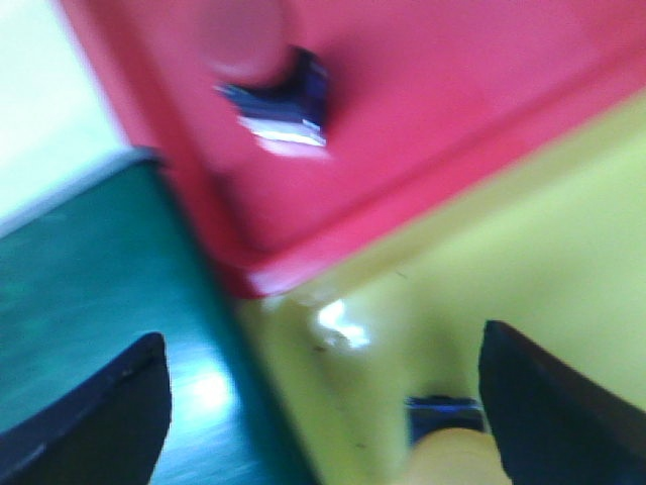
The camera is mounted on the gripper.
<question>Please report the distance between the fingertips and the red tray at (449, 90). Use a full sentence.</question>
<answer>From the end effector fingertips to the red tray at (449, 90) it is 0.173 metres.</answer>
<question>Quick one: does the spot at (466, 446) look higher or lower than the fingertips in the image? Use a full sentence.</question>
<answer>In the image, the spot at (466, 446) appears lower than the fingertips.</answer>
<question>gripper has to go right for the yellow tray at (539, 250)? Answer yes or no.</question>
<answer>Yes.</answer>
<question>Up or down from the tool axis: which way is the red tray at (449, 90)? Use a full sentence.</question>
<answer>In gripper coordinates, pointing straight at the red tray at (449, 90) requires the gripper to move up.</answer>
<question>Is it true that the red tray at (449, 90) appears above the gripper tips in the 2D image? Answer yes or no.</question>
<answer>Yes.</answer>
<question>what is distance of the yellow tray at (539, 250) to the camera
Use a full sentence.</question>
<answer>The camera is separated from the yellow tray at (539, 250) by 0.227 metres.</answer>
